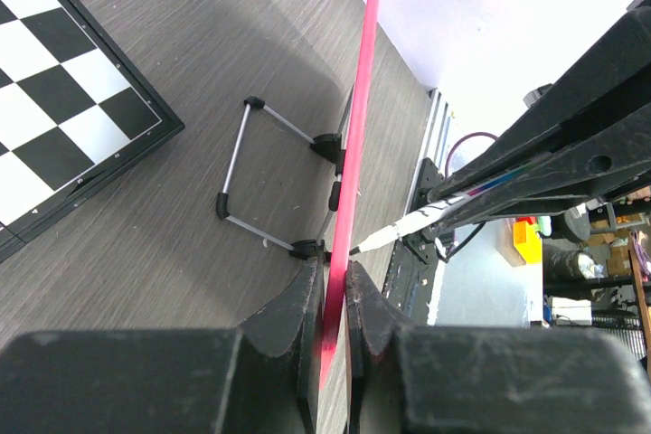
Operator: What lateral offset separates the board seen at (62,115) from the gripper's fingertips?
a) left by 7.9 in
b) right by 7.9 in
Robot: a) left by 7.9 in
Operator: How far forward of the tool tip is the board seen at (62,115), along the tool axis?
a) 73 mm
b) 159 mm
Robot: b) 159 mm
